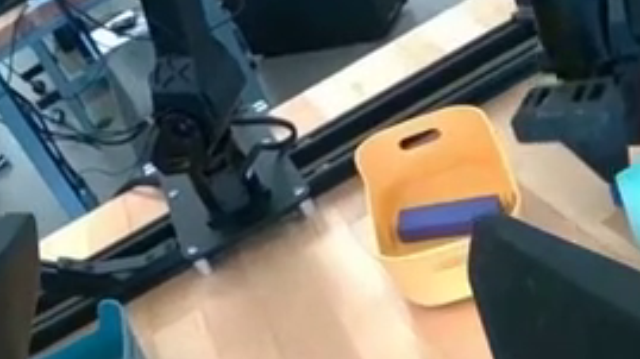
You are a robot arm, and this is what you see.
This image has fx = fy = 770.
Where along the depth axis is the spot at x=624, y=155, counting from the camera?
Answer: Approximately 500mm
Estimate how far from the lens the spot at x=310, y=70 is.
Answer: Approximately 2651mm
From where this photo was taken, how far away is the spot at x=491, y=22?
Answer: Approximately 804mm
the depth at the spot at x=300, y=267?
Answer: Approximately 636mm
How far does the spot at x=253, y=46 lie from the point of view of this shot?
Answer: Approximately 2811mm
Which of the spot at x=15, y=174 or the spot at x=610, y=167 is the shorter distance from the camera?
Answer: The spot at x=610, y=167
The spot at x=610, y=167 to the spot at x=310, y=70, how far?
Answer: Approximately 2187mm
